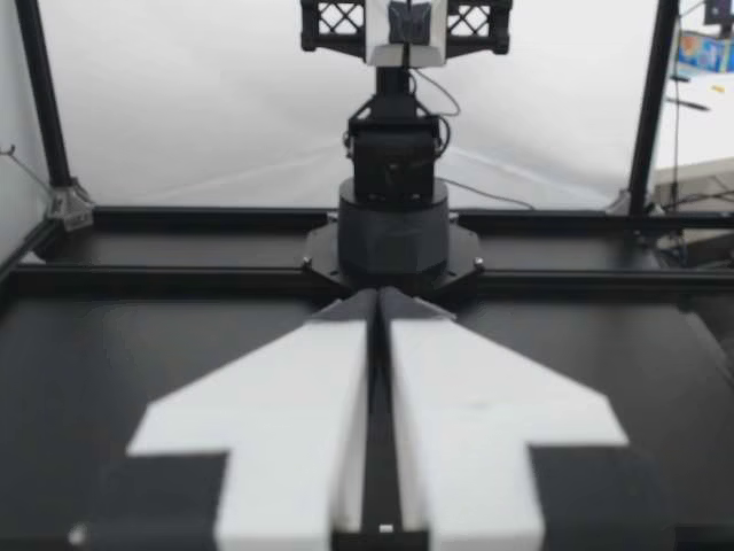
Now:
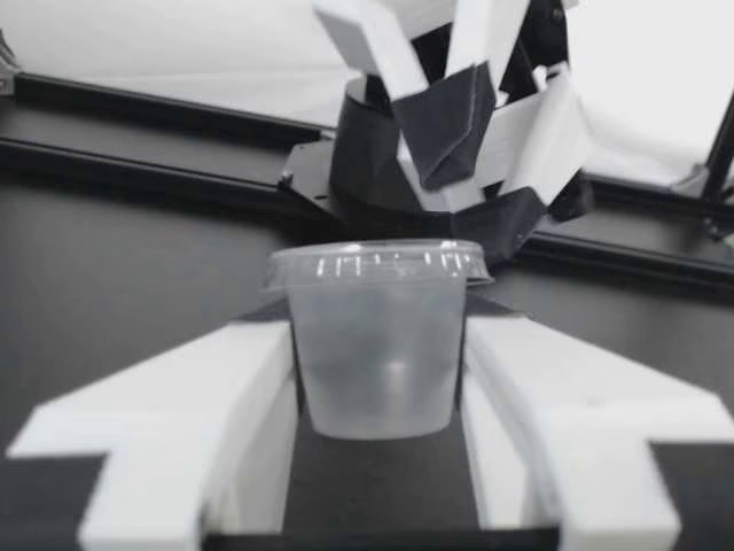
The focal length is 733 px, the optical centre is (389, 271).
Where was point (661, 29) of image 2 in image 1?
[580, 84]
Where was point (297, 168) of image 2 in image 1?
[314, 252]
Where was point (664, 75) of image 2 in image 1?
[591, 118]
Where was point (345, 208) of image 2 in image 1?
[352, 279]
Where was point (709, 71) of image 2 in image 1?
[625, 110]
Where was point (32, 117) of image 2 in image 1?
[112, 242]
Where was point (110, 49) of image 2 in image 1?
[154, 171]
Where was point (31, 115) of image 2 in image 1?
[111, 240]
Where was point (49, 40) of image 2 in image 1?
[108, 173]
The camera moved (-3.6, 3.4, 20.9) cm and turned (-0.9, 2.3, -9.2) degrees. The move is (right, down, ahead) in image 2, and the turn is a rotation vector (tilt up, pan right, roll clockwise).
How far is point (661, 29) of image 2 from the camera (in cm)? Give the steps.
In image 1: (580, 84)
Lens distortion: small
With the camera's turn undone = (580, 84) rotated by (0.9, -2.3, 9.2) degrees = (578, 104)
Parallax in x = 578 - 661 = -83 px
Pixels from centre = 578 - 389 = 189 px
Depth = (focal length * move right - pixels from centre * move ahead) / parallax = (733 * (-3.6) - 189 * 20.9) / (-83) = (-2638.8 - 3950.1) / (-83) = -6588.9 / (-83) = 79.4 cm
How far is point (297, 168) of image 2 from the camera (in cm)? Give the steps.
In image 1: (314, 252)
Lens distortion: small
With the camera's turn undone = (314, 252) rotated by (0.9, -2.3, 9.2) degrees = (289, 226)
Parallax in y = 226 - 168 = 58 px
Pixels from centre = 226 - 271 = -45 px
Depth = (focal length * move down - pixels from centre * move ahead) / parallax = (733 * 3.4 - (-45) * 20.9) / 58 = (2492.2 - (-940.5)) / 58 = 3432.7 / 58 = 59.2 cm
